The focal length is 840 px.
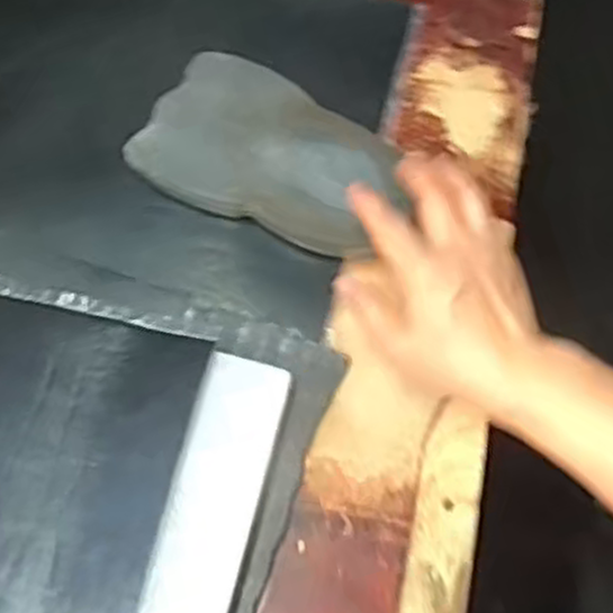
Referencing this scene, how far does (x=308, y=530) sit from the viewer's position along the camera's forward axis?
501mm

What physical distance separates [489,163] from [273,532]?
287 mm

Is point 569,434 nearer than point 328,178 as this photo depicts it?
Yes

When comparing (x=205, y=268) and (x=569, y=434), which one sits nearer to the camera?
(x=569, y=434)

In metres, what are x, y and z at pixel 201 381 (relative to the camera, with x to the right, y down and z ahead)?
(-0.060, 0.041, 0.493)

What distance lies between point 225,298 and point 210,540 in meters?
0.145

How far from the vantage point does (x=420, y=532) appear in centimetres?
49.1

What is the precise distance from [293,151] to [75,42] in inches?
7.59

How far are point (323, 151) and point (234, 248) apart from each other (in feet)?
0.289

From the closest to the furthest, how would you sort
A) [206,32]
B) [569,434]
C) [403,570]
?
[569,434] → [403,570] → [206,32]

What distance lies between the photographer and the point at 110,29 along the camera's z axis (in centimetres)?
60.8

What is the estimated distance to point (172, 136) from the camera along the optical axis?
55.4 cm

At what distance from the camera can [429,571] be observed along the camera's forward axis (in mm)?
479

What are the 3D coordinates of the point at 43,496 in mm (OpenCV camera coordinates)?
(-141, 99, 469)

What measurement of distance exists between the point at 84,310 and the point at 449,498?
23.8cm

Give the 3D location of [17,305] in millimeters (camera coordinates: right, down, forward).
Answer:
(-176, -2, 512)

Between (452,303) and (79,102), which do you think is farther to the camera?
(79,102)

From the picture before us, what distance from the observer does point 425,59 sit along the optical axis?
2.045 feet

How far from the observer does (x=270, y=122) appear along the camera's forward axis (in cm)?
56.6

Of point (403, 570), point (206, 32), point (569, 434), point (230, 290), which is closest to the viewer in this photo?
point (569, 434)

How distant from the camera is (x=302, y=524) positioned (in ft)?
1.649

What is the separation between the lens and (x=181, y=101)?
1.858 feet

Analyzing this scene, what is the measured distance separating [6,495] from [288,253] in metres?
0.219
